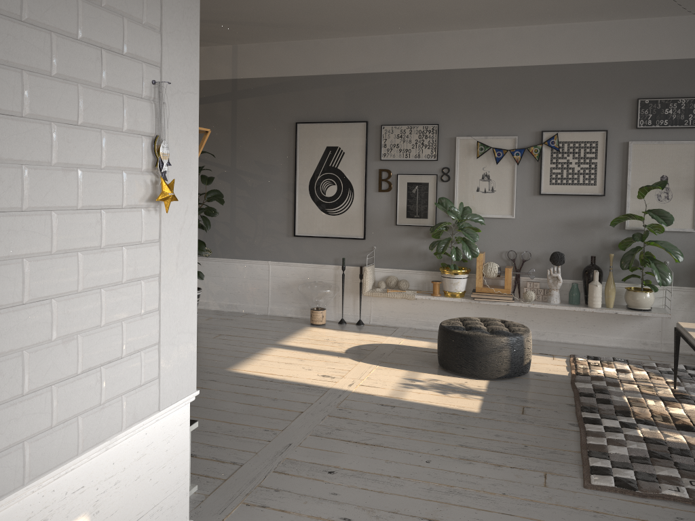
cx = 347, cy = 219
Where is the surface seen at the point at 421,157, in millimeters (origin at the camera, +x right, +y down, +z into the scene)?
(744, -631, 6070)

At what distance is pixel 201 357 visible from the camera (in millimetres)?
4916

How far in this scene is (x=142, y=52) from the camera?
196 cm

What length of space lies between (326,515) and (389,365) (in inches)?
89.8

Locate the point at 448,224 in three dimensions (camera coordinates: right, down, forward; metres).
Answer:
(0.95, 0.04, 5.65)

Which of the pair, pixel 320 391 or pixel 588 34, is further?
pixel 588 34

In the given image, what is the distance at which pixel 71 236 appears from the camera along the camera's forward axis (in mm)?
1690

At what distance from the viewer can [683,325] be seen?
13.6 feet

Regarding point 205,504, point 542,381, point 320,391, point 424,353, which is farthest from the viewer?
point 424,353

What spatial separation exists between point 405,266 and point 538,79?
225 cm

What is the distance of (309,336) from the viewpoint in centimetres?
572

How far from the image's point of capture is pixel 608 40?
217 inches

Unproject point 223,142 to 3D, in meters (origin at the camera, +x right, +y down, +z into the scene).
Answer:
(-1.40, -0.88, 6.80)

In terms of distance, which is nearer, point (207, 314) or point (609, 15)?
point (609, 15)

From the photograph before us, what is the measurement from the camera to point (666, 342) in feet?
17.9

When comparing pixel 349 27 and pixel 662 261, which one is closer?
pixel 662 261

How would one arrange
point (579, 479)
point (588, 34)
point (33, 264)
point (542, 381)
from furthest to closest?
point (588, 34) > point (542, 381) > point (579, 479) > point (33, 264)

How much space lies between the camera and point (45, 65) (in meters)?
1.58

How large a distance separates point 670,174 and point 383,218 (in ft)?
8.83

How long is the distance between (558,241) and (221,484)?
4.02 meters

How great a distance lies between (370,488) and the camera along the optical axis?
2.81 metres

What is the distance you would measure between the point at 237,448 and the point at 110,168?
1.95 meters

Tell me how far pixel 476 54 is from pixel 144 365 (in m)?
4.81
